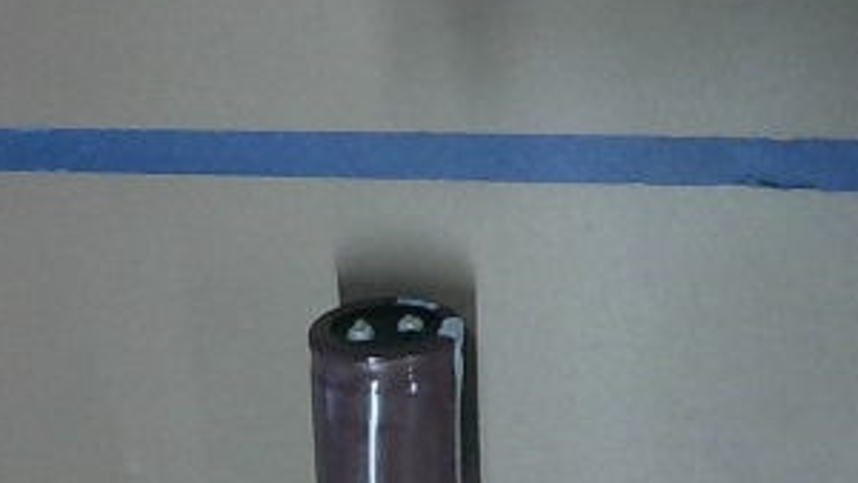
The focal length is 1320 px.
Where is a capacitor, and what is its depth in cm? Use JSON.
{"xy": [384, 350], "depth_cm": 24.5}
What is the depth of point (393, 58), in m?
0.260
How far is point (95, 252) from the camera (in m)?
0.284
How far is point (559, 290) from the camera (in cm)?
25.9
